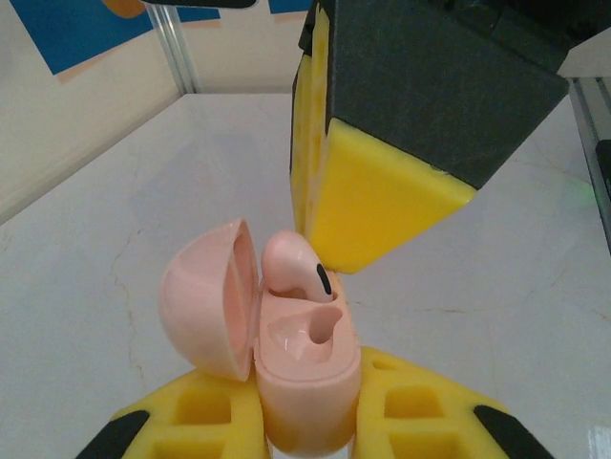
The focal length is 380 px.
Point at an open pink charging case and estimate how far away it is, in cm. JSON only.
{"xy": [304, 373], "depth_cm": 6.6}
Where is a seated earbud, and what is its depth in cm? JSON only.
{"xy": [291, 268], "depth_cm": 8.3}
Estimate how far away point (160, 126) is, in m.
0.685
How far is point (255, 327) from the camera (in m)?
0.078
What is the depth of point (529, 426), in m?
0.231
